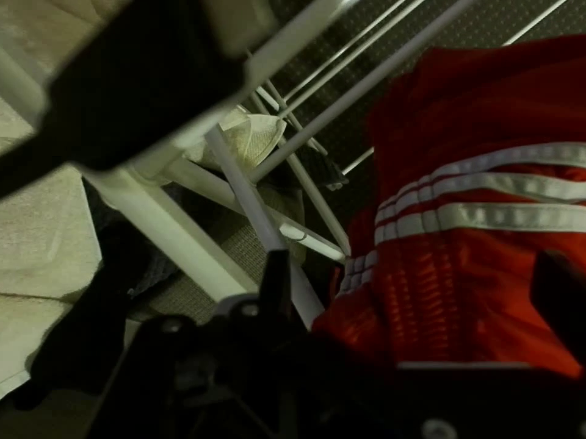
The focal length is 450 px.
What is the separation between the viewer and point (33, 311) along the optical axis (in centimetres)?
47.4

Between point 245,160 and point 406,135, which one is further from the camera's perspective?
point 245,160

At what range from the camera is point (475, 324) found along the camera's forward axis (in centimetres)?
17.5

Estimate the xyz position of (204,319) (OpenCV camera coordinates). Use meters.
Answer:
(-0.117, 0.135, 0.613)

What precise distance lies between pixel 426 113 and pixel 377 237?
8.4cm

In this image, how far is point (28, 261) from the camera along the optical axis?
1.381 ft

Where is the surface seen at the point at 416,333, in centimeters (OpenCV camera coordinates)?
(5.2, 4.8, 18.3)

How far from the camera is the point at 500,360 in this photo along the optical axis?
0.170 meters

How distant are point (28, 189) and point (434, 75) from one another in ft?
1.212

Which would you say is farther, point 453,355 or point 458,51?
point 458,51

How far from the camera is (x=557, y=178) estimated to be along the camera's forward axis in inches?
6.78

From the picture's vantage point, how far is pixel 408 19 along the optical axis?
1058mm

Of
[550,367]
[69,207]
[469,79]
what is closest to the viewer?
[550,367]

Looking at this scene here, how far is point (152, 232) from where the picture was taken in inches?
7.05

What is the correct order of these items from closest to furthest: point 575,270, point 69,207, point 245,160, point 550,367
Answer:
point 575,270 < point 550,367 < point 69,207 < point 245,160

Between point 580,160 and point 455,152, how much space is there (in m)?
0.051

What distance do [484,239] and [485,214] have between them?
0.010 m

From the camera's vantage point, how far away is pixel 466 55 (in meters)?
0.235

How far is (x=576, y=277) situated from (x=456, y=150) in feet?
0.293

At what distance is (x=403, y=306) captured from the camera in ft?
0.602

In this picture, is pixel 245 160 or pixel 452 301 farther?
pixel 245 160

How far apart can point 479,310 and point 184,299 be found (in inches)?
19.04

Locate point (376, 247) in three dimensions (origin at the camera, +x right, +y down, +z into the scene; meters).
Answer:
(0.038, 0.012, 0.198)
